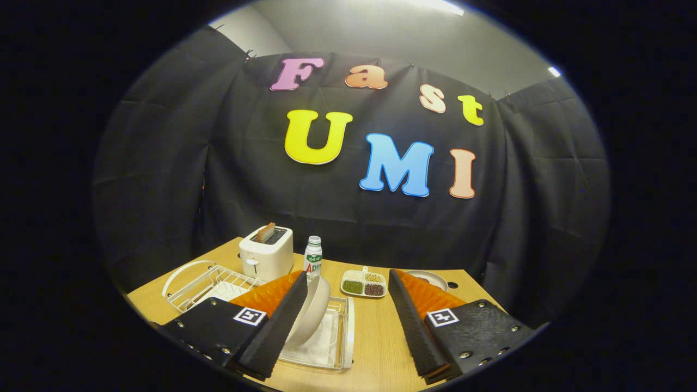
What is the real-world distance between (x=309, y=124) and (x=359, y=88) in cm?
36.3

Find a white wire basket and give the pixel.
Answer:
[209, 286]

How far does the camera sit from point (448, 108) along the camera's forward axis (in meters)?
0.766

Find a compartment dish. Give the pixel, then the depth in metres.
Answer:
(364, 283), 0.520 metres

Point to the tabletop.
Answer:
(375,348)

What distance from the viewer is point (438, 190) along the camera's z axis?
797mm

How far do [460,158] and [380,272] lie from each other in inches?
29.21

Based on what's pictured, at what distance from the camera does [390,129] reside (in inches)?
30.97

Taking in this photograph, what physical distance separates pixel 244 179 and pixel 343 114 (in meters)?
0.623

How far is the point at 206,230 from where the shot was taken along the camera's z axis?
74.8cm

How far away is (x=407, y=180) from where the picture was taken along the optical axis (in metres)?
0.800

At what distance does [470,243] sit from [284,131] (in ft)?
3.884

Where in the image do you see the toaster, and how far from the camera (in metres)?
[267, 253], 0.404 metres

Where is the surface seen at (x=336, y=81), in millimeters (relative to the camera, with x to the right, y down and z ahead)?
(-92, -777, 770)

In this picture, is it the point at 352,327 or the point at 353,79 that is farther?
the point at 353,79

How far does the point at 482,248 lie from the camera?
2.593 ft

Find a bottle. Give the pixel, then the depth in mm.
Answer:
[312,256], 476 mm

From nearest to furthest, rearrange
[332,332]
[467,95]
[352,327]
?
[352,327], [332,332], [467,95]

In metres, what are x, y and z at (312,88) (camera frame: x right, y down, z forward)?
(-0.223, -0.723, 0.772)

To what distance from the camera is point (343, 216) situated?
0.817m

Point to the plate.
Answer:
[313,312]

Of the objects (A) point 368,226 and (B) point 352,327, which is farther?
(A) point 368,226

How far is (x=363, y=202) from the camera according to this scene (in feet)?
2.660
